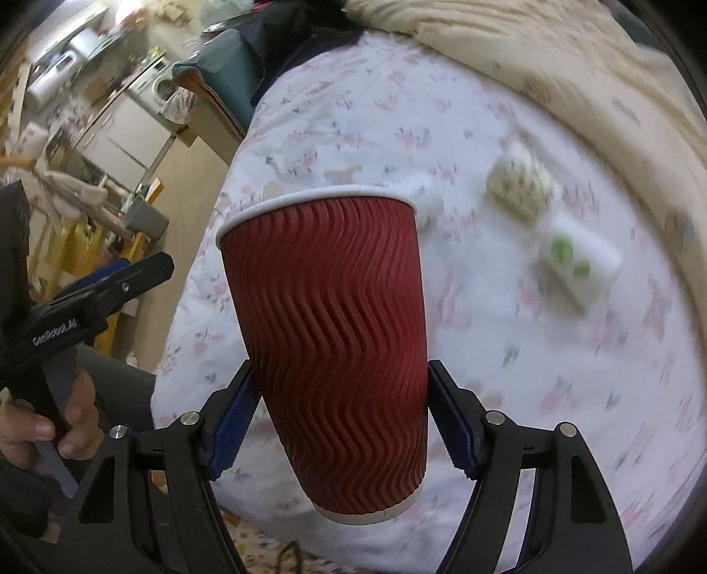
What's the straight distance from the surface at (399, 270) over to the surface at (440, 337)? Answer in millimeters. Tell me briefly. About 174 mm.
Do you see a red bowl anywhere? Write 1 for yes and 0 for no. 0
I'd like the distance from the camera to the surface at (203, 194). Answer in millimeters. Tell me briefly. Approximately 1310 mm.
